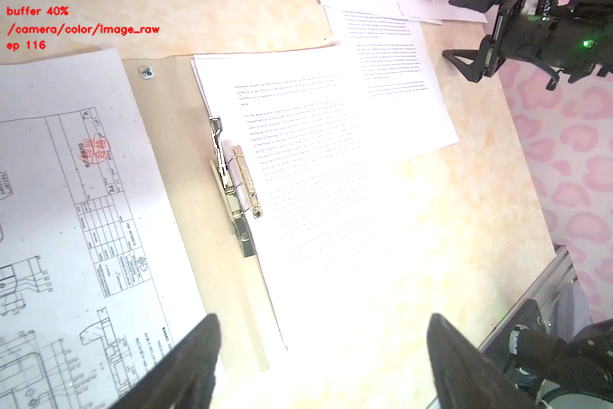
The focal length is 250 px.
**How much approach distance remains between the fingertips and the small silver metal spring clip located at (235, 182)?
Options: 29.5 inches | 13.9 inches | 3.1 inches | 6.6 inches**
6.6 inches

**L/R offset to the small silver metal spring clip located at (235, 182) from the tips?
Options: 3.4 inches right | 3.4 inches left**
3.4 inches left

